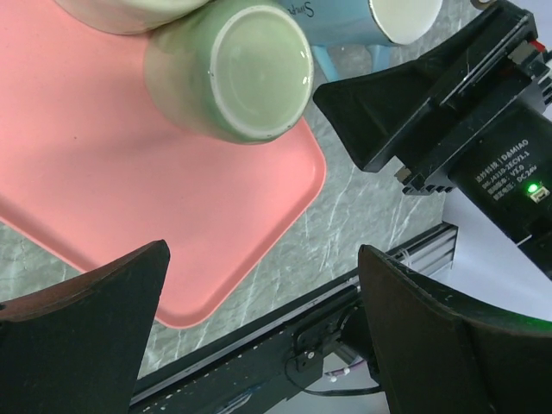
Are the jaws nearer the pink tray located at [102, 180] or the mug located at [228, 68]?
mug
